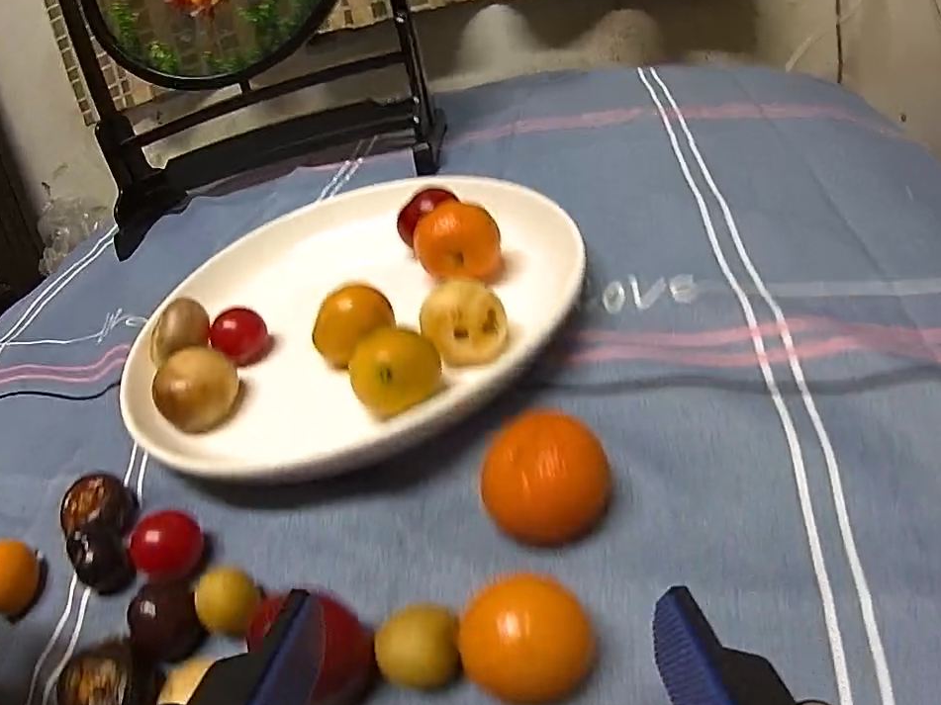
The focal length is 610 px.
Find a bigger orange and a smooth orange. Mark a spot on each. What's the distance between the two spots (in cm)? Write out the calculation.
Bigger orange: pixel (547, 470), depth ≈ 19.2 cm
Smooth orange: pixel (525, 639), depth ≈ 15.3 cm
Gap across the image ≈ 4.4 cm
Depth gap = 19.2 − 15.3 = 3.9 cm
Straight-line distance = √(gap across the image² + depth gap²) = √(4.4² + 3.9²) = 5.9 cm
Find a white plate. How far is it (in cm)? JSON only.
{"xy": [300, 420], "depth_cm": 27.4}
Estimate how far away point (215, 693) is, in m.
0.080
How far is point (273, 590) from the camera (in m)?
0.214
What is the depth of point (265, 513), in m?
0.240
